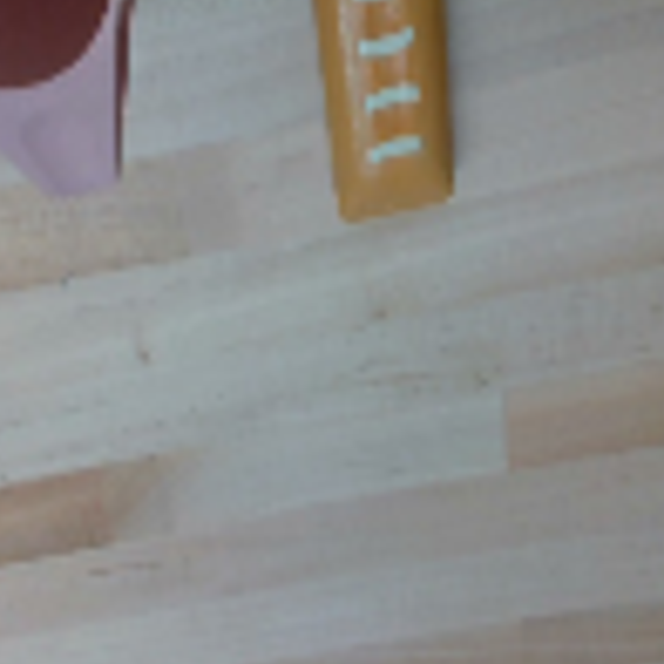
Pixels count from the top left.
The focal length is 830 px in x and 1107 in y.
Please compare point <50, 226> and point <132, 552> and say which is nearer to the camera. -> Point <50, 226>.
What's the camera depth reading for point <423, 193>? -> 33.0 cm.
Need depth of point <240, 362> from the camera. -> 38.9 cm.
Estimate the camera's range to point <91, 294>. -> 37.6 cm.
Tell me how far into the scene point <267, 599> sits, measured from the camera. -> 44.2 cm.
